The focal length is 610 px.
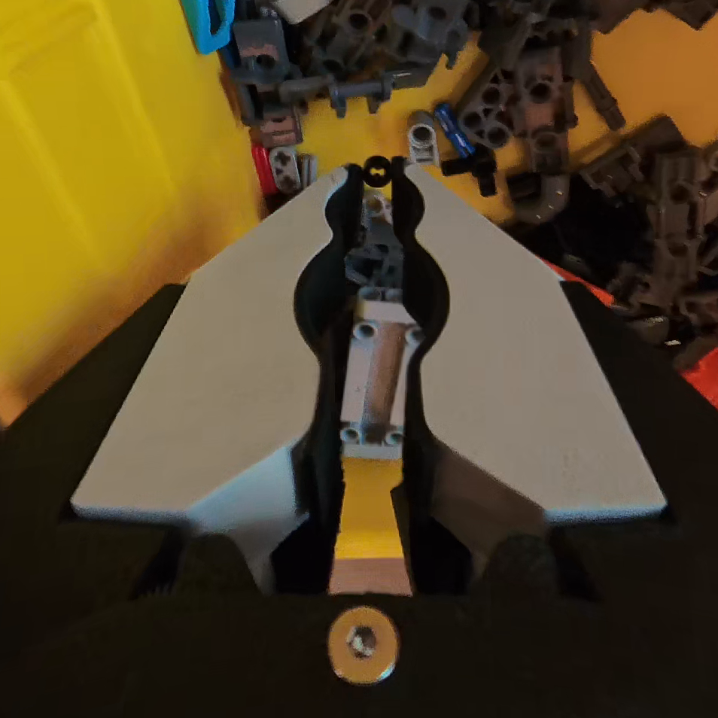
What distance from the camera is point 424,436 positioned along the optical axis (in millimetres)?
75

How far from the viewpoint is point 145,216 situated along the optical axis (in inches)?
4.68

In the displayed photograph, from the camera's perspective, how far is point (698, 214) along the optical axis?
0.524ft

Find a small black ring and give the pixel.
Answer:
(376, 167)

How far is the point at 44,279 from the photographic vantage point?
0.316 ft

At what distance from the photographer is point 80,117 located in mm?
98

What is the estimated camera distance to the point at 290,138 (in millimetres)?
158

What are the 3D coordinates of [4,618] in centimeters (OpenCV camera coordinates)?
(-3.2, 2.2, 6.4)

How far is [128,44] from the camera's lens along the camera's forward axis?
0.10 meters

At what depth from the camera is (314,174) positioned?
168 millimetres

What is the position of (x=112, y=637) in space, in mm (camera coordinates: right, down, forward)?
(-20, 21, 58)
